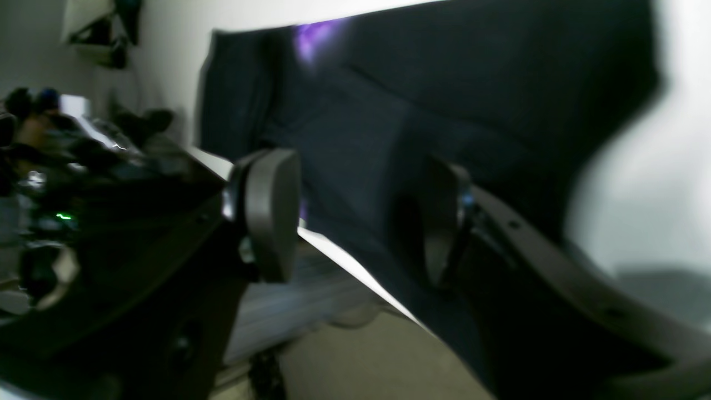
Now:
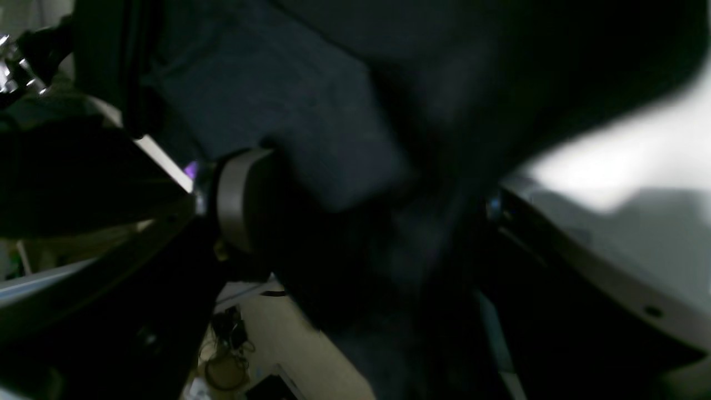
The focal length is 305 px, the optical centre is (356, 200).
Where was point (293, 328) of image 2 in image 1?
[330, 386]
